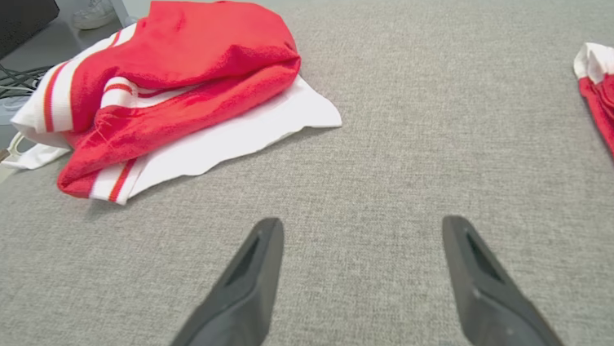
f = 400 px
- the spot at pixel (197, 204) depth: 20.7cm
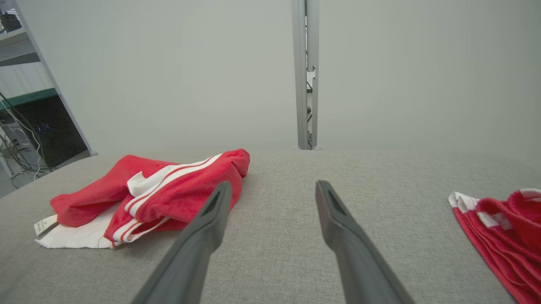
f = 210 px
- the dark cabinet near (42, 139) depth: 138.0cm
